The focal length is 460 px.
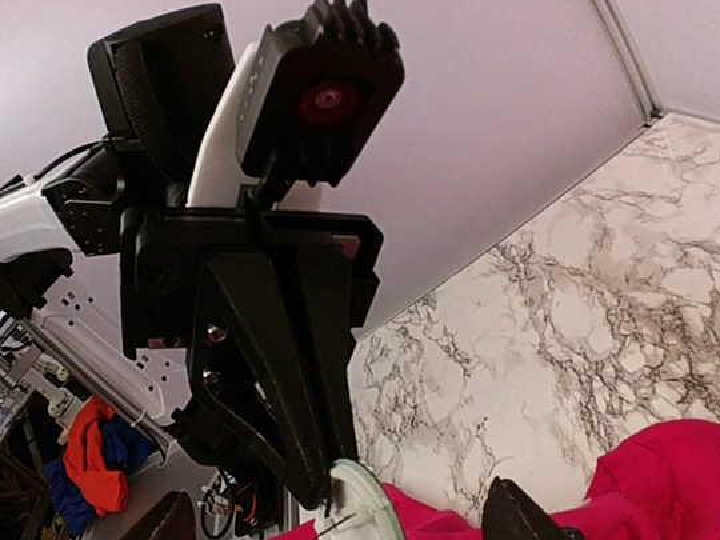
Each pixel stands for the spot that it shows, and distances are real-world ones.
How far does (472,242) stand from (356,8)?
1.989ft

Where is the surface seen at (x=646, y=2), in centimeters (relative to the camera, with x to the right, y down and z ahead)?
(40.5, -37.4, 48.4)

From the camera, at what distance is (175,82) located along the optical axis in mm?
174

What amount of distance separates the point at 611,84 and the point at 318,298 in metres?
0.702

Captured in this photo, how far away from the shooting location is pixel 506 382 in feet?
1.391

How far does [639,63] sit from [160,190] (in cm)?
71.3

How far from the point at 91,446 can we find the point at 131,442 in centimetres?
8.3

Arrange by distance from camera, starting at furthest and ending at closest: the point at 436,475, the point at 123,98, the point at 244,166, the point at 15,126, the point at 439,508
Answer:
the point at 15,126 > the point at 436,475 > the point at 439,508 > the point at 123,98 > the point at 244,166

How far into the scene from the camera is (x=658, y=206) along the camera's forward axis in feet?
1.488

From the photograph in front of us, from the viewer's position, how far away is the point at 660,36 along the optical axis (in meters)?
0.507

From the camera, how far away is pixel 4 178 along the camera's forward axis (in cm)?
54.6

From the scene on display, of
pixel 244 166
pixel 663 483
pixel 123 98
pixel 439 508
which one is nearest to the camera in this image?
pixel 244 166

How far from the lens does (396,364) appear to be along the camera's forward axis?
21.77 inches

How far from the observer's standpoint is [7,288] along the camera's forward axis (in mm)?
356

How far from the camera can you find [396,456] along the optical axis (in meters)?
0.435

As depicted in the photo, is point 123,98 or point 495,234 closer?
point 123,98

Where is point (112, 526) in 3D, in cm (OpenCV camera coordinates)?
(-42.8, 44.9, 63.7)

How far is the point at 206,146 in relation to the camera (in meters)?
0.148

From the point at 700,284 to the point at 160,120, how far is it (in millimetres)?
441

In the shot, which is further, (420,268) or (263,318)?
(420,268)

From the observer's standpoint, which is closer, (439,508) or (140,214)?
(140,214)

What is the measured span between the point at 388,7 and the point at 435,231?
1.073 feet

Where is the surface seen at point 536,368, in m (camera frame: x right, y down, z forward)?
(0.170, 0.093, 0.412)
